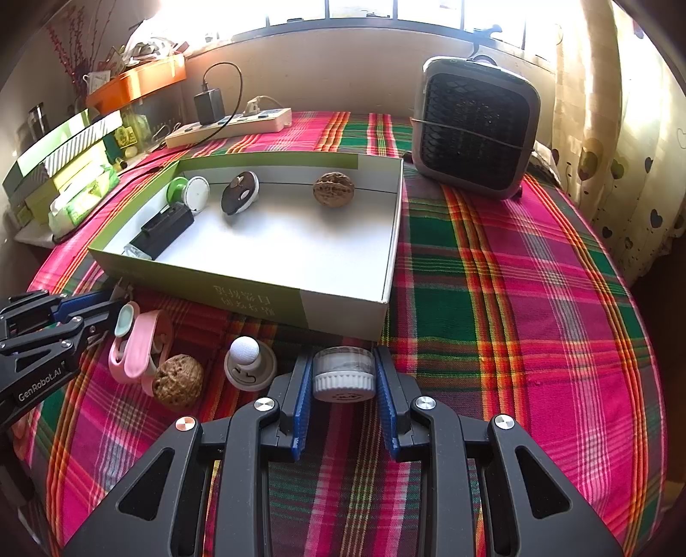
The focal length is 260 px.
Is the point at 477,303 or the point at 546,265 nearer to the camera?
the point at 477,303

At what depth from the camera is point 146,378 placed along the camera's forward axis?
0.352 feet

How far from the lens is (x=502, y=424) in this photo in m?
0.06

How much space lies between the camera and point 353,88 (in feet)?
1.46

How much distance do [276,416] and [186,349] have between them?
0.09m

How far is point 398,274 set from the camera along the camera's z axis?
164 mm

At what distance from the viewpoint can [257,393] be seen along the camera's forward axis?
4.61 inches

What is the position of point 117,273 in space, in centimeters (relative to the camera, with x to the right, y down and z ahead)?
(-17.6, -1.1, 15.2)

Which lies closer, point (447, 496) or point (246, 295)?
point (447, 496)

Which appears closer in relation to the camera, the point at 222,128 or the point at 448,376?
the point at 448,376

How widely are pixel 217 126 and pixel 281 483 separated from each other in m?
0.49

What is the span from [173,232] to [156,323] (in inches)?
4.10

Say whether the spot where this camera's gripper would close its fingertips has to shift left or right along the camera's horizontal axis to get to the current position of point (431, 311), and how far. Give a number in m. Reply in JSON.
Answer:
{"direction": "right", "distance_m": 0.051}

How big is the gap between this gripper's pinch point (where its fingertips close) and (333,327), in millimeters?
17

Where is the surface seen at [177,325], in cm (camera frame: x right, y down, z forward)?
(-10.3, 2.4, 14.1)

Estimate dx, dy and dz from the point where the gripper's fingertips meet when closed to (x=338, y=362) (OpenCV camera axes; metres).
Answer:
(-0.002, -0.007, -0.028)

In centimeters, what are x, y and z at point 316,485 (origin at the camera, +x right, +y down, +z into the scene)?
(-1.1, 8.6, 9.0)

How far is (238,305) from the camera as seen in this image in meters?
0.14

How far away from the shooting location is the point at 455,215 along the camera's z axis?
8.03 inches

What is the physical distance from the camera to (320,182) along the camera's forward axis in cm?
18.9

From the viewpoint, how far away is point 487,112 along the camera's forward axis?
0.16 m

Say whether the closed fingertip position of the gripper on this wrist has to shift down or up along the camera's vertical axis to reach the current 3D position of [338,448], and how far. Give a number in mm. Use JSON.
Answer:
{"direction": "down", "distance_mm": 35}

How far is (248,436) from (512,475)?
0.237 ft

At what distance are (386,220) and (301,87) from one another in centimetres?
48.4

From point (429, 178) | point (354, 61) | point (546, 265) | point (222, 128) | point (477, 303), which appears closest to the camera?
point (477, 303)

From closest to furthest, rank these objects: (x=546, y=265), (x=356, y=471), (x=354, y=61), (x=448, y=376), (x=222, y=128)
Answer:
(x=356, y=471) < (x=448, y=376) < (x=546, y=265) < (x=222, y=128) < (x=354, y=61)

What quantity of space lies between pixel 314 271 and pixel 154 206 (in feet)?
0.65
